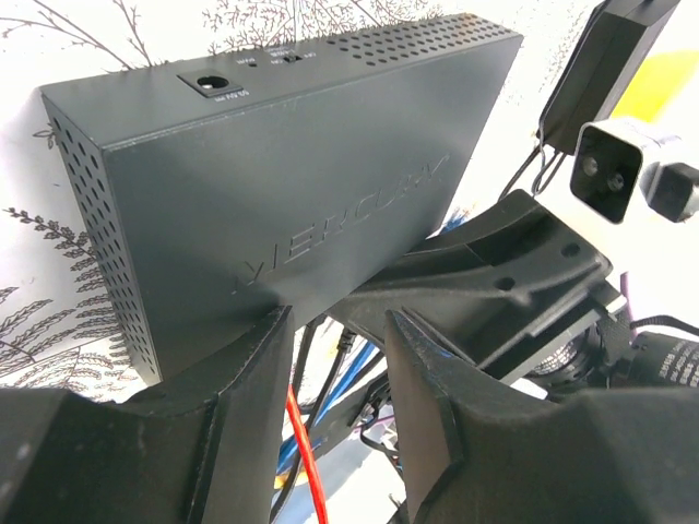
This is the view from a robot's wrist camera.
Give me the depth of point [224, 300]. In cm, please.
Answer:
11.9 cm
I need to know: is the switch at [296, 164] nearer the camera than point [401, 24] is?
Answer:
Yes
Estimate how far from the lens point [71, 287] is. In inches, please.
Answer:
4.3 in
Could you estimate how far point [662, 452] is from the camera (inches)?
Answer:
1.2 in
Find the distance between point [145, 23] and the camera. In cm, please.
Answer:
8.5 cm
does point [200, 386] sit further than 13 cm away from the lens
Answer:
No
